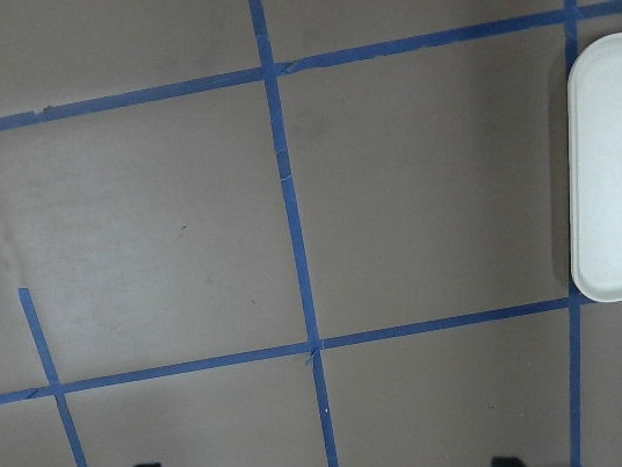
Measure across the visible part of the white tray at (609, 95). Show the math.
Actual size ~ 22.2 cm
Edges: (610, 35), (610, 301)
Apparent size = 301 - 35 = 266 px
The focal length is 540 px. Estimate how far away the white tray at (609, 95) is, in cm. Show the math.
Depth = focal length * actual size / apparent size = 540 * 22.2 / 266 = 45.1 cm
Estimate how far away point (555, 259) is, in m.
0.474
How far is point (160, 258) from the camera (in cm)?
47.0
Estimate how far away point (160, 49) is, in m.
0.419
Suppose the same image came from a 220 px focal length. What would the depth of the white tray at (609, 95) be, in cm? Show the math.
Depth = focal length * actual size / apparent size = 220 * 22.2 / 266 = 18.4 cm
